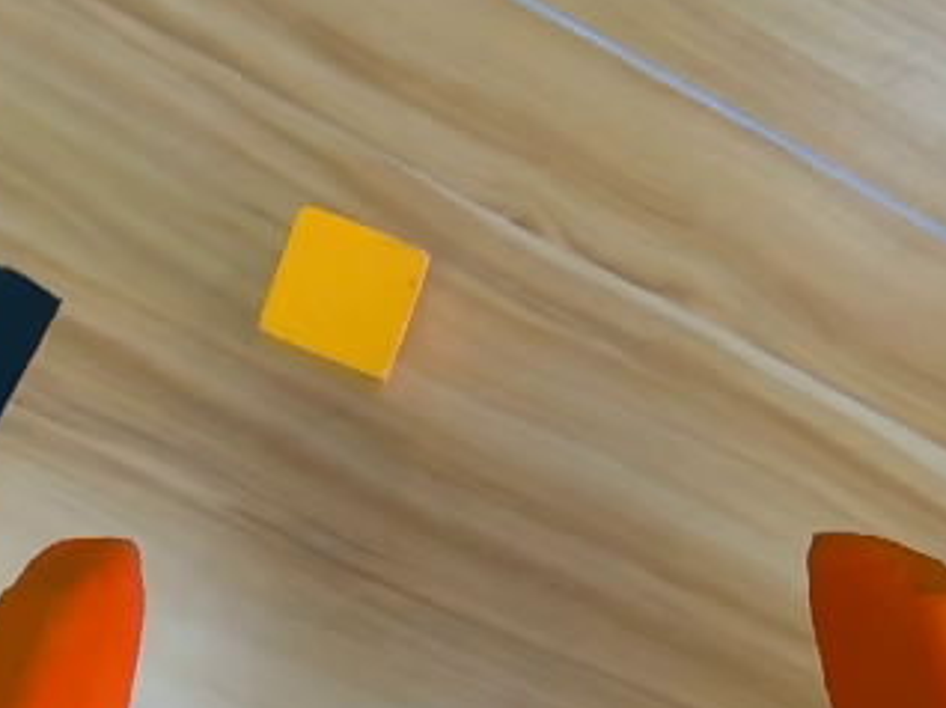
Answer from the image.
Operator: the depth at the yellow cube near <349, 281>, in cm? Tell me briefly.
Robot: The yellow cube near <349, 281> lies at roughly 32.6 centimeters from the camera.
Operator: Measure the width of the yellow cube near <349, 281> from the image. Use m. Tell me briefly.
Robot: Side to side, the width of the yellow cube near <349, 281> is about 0.039 meters.
